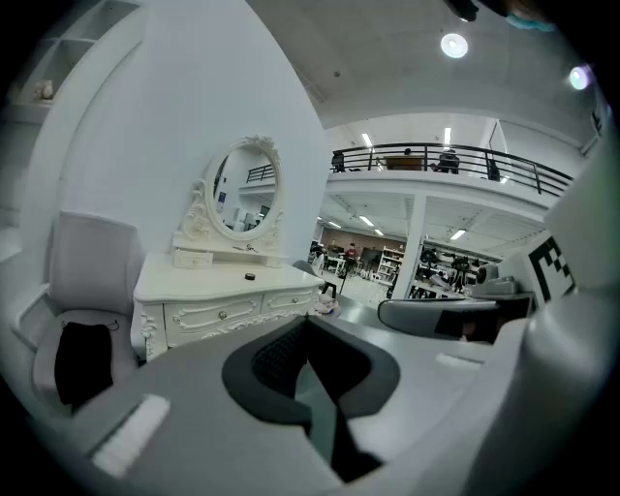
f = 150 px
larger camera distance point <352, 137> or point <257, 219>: point <352, 137>
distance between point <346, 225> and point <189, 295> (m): 5.503
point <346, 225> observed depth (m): 5.461
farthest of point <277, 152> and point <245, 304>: point <277, 152>
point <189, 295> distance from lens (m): 0.363
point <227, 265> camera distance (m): 0.740
